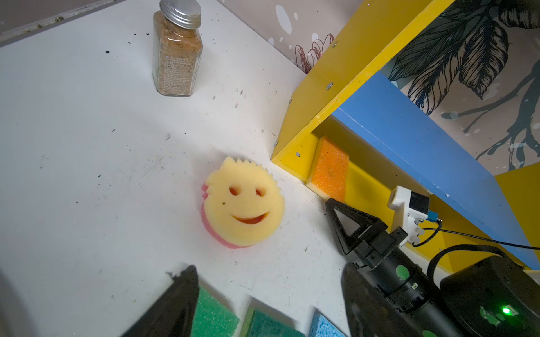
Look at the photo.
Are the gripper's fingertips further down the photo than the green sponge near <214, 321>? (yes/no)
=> No
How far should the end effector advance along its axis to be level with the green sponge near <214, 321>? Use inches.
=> Roughly 1.5 in
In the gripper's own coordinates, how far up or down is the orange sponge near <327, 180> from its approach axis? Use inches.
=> Down 3.4 in
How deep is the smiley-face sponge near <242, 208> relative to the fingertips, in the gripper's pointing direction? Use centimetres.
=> Roughly 11.9 cm
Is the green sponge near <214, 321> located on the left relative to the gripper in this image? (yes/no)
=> Yes
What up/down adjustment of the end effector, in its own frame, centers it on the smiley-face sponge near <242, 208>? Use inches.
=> Down 2.3 in
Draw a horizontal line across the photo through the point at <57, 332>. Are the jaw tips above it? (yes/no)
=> Yes
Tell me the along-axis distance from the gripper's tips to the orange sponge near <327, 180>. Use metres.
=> Roughly 0.225 m
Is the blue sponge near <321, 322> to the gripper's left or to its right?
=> Right
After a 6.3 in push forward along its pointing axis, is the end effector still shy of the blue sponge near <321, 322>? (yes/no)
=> No
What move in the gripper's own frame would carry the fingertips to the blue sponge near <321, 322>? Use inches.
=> Right 2.7 in, down 7.4 in, forward 2.7 in
